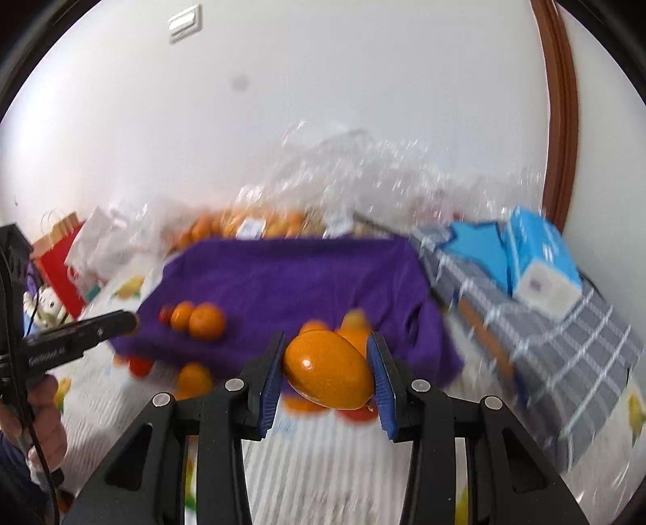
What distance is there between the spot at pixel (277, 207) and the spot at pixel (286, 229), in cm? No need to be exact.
7 cm
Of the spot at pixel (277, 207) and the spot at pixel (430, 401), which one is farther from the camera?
The spot at pixel (277, 207)
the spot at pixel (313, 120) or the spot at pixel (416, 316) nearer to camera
The spot at pixel (416, 316)
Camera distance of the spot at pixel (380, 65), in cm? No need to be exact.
33 cm
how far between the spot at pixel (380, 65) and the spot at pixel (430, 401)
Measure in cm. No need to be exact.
50 cm
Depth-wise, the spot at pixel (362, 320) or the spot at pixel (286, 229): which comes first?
The spot at pixel (362, 320)
